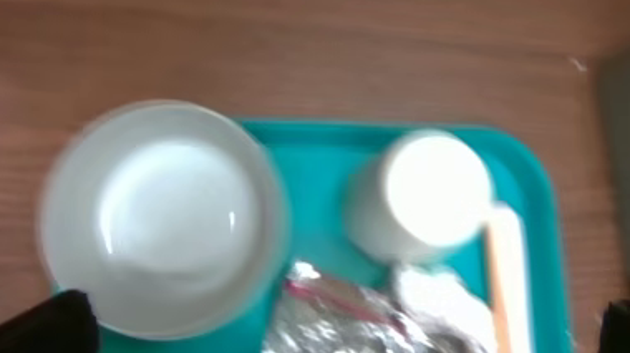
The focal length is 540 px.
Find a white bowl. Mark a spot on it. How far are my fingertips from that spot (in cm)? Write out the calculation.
Where the fingertips would meet: pixel (344, 319), depth ≈ 9.5 cm
White bowl: pixel (164, 214), depth ≈ 32.0 cm
Ahead = object depth - fingertip depth = 32.0 - 9.5 = 22.5 cm
Right of the fingertips ≈ -10.9 cm
Down from the fingertips ≈ 1.7 cm
Straight-line distance = √(ahead² + right² + down²) = √(22.5² + (-10.9)² + 1.7²) = 25.1 cm
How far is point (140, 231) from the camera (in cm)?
31.6
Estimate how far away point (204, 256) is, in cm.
31.8
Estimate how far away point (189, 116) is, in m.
0.309
